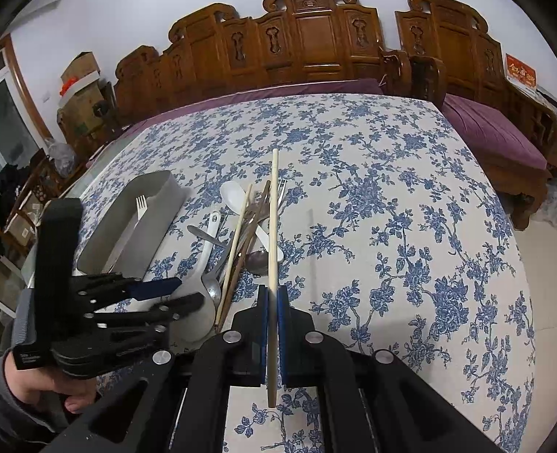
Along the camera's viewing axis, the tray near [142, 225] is 27 cm out.
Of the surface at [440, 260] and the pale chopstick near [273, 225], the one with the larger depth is the surface at [440, 260].
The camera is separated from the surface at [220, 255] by 27 cm.
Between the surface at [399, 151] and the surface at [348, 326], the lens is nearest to the surface at [348, 326].
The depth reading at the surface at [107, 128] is 141 cm.
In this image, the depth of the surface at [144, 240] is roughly 27 cm.
